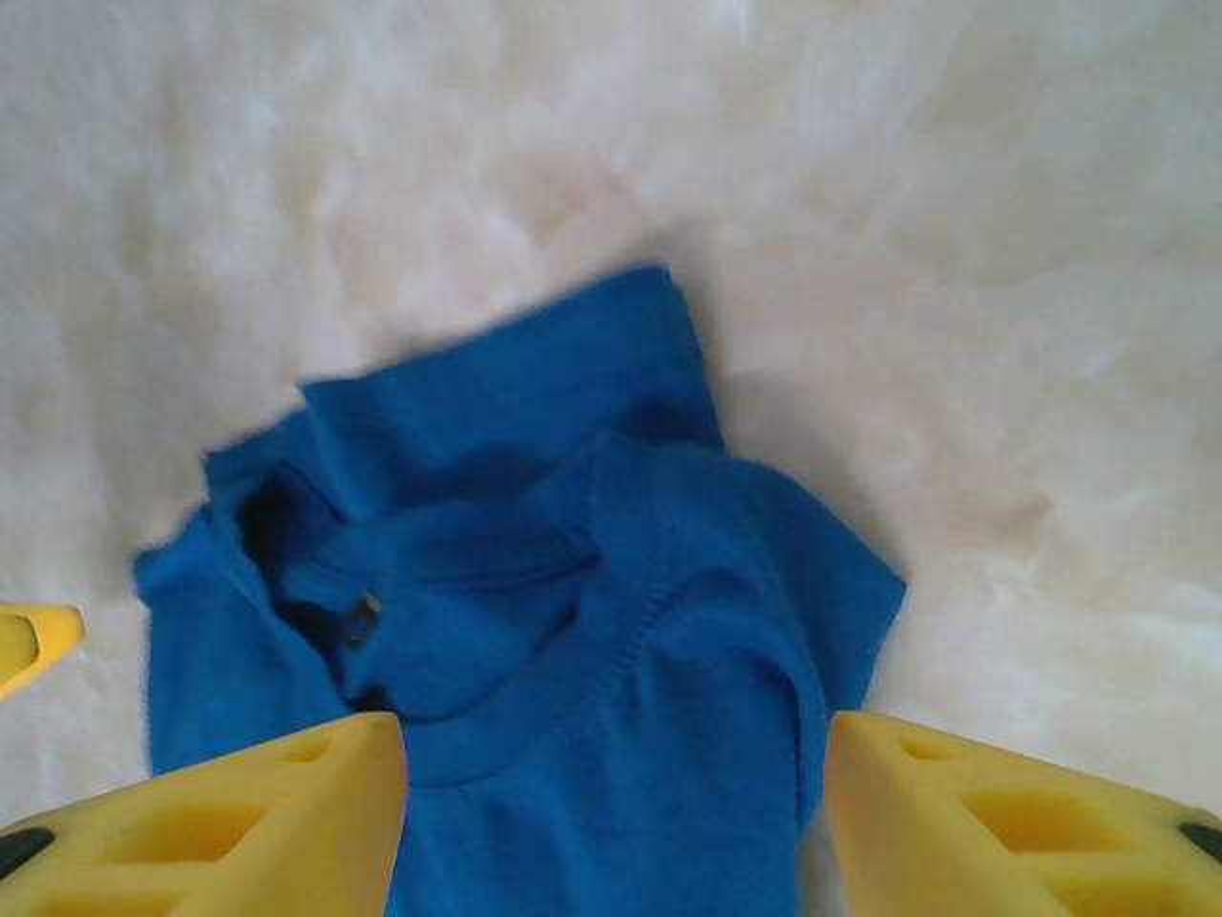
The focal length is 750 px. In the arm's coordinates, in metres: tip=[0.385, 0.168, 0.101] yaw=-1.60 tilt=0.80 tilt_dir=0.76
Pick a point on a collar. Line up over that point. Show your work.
Collar: pixel (573, 650)
Spot straight below the gripper: (799, 673)
Gap right in the image ≈ -0.051 m
Gap up in the image ≈ 0.000 m
Image right, in the arm's axes = (cos(yaw), sin(yaw)) = (cos(-1.60), sin(-1.60)) = (-0.029, -1.000)
Image up, in the arm's axes = (-sin(yaw), cos(yaw)) = (1.000, -0.029)
Move = gap right * image right + gap up * image up = -0.051 * (-0.029, -1.000) + 0.000 * (1.000, -0.029) = (0.001, 0.051) m
New position = tip + move = (0.385, 0.168) + (0.001, 0.051) = (0.386, 0.219) m
Distance to move = sqrt(0.001^2 + 0.051^2) = 0.051 m
Lined up already (within 0.02 m)? 0.051 >= 0.02, so no
